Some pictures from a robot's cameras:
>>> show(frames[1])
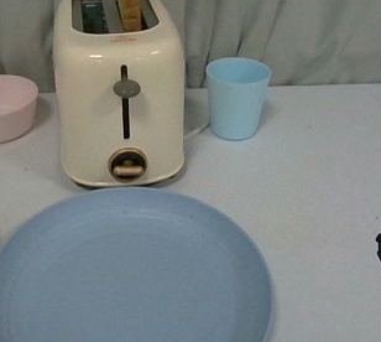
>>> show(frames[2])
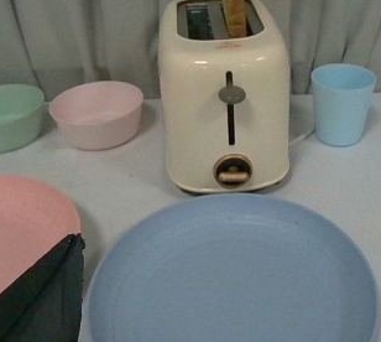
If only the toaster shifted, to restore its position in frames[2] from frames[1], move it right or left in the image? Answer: right
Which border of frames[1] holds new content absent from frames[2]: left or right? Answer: right
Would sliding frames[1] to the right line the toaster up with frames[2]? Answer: yes
